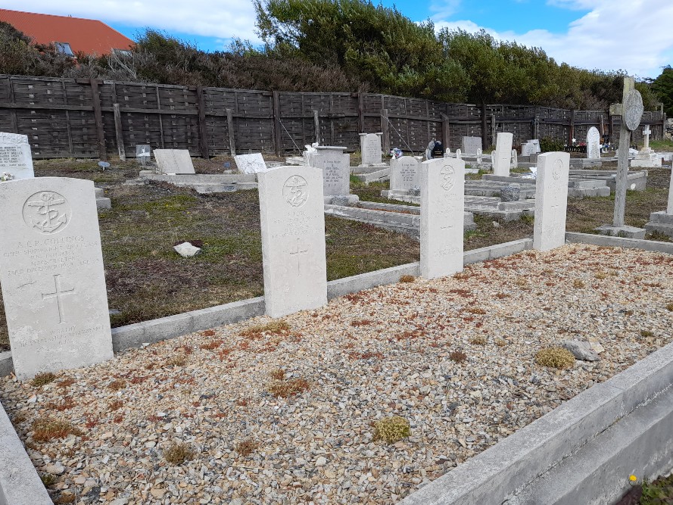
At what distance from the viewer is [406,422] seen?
3.27 meters

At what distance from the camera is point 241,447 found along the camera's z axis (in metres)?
3.04

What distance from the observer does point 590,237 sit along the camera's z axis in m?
8.86

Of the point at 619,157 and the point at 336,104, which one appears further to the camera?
the point at 336,104

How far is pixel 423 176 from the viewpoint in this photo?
6.69 m

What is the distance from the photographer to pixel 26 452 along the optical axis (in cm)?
292

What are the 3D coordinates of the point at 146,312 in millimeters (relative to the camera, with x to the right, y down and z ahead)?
(-2031, 640, 5369)

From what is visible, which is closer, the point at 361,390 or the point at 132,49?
the point at 361,390

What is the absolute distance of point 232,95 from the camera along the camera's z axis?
2234 cm

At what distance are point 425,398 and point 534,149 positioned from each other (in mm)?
27915

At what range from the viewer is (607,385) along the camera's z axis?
3.50m

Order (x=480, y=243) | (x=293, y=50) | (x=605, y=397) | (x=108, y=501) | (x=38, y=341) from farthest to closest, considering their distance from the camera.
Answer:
(x=293, y=50) → (x=480, y=243) → (x=38, y=341) → (x=605, y=397) → (x=108, y=501)

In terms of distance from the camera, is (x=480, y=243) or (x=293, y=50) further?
(x=293, y=50)

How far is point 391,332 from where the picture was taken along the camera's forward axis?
490 cm

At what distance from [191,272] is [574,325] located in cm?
482

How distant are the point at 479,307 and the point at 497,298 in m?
0.45

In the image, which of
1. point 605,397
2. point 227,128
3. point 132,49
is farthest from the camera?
point 132,49

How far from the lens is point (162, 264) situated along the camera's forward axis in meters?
7.26

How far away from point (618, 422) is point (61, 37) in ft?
142

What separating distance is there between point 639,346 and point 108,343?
15.5 feet

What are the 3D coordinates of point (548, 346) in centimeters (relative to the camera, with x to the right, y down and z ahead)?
(190, 84, 448)

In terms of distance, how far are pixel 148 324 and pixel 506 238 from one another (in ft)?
22.7

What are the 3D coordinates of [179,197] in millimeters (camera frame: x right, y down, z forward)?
(-3846, -1356, 12322)
